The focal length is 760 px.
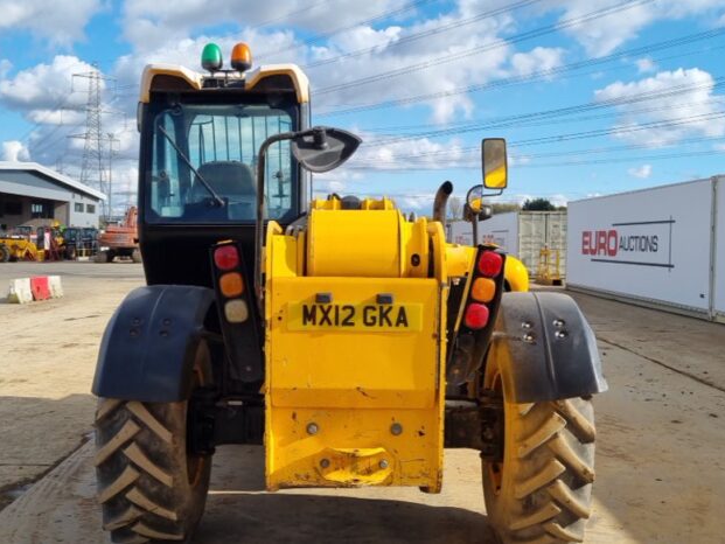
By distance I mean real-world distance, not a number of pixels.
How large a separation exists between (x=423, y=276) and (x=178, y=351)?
3.92ft

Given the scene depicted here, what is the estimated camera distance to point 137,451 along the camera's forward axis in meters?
3.52

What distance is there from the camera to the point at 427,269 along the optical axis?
132 inches

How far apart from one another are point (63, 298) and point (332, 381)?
1853cm

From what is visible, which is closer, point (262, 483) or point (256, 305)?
point (256, 305)

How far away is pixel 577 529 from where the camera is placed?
3.62 meters

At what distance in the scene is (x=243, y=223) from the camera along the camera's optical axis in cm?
511

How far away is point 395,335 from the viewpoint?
325cm

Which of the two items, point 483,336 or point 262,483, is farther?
point 262,483

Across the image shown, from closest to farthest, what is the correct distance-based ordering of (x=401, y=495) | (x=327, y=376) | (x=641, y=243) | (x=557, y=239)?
1. (x=327, y=376)
2. (x=401, y=495)
3. (x=641, y=243)
4. (x=557, y=239)

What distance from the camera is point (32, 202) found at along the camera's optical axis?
65824mm

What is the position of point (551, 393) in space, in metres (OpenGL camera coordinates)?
(0.85, -0.55, -3.44)

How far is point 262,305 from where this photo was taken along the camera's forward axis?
3.47 meters

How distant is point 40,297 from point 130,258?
26.3m

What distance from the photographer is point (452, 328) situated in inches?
136

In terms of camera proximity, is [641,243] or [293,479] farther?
[641,243]

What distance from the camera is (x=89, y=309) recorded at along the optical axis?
55.6ft

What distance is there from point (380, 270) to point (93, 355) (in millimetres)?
8278

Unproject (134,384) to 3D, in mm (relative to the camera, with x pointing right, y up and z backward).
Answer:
(-1042, -516, -3444)

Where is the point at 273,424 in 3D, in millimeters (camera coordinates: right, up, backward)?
(-390, -669, -3324)

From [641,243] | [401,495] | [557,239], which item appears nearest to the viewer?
[401,495]

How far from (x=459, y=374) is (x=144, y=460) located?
1524 millimetres

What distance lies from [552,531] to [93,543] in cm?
244
